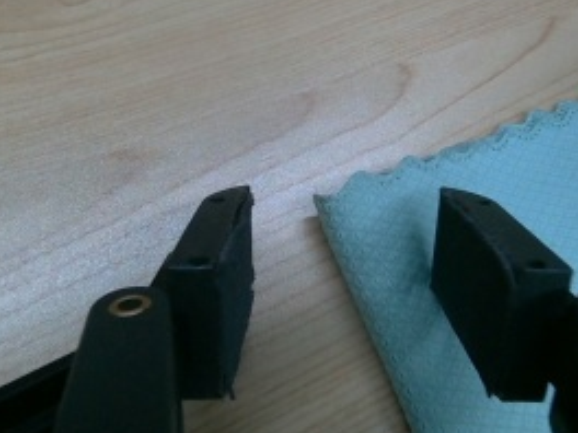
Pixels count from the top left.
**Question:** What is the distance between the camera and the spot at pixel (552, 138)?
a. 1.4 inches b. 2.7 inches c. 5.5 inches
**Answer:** c. 5.5 inches

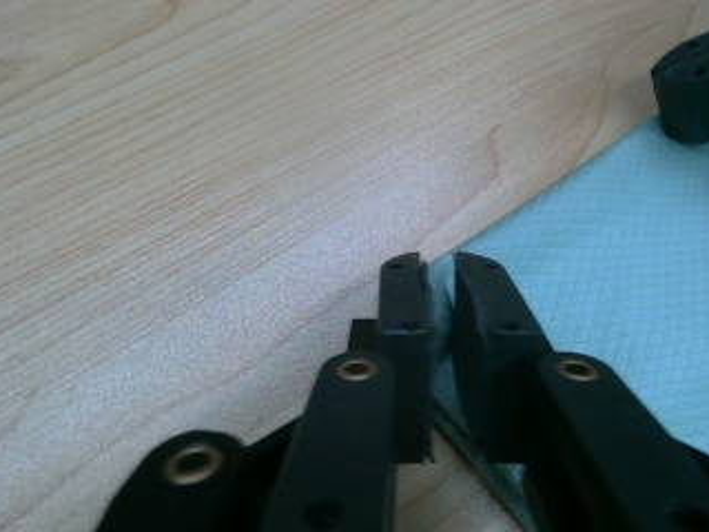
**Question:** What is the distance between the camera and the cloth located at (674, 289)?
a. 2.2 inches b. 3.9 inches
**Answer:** b. 3.9 inches

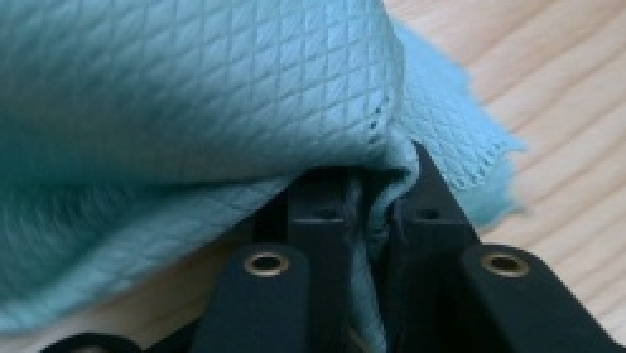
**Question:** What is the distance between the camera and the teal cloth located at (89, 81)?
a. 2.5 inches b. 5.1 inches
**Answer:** a. 2.5 inches

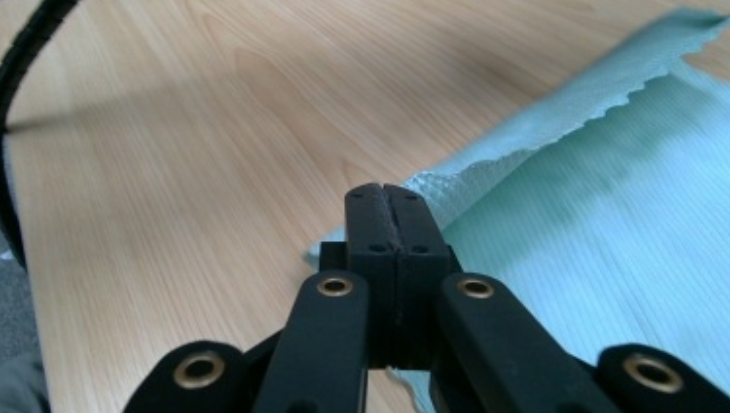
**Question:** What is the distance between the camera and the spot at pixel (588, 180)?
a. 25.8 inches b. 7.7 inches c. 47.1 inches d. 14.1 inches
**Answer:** b. 7.7 inches

